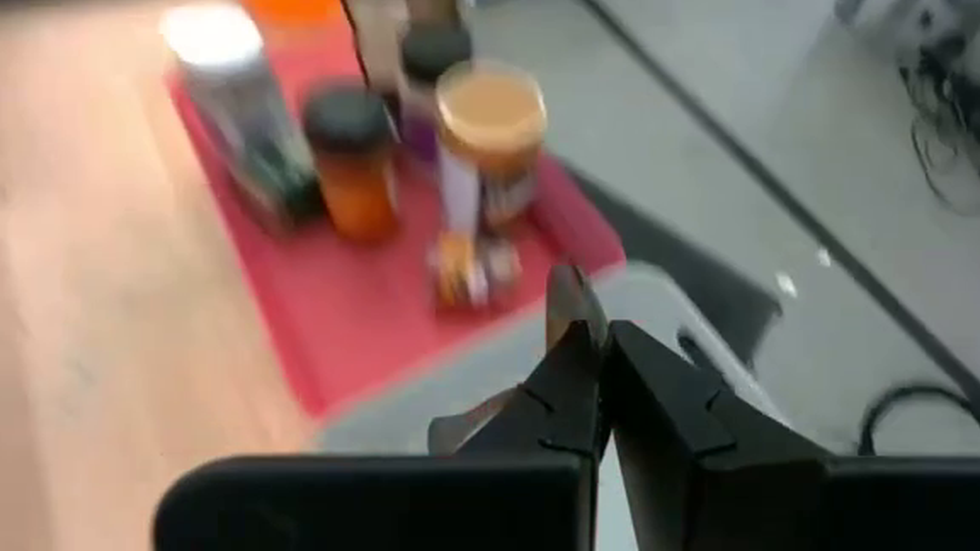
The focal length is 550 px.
Would pushing the tan-lidded jar at (490, 118) toward the white-capped bottle at (230, 84) send it rightward in this image?
A. yes B. no
B
Which side of the tan-lidded jar at (490, 118) is the white-capped bottle at (230, 84) not on, right or left?
A. right B. left
A
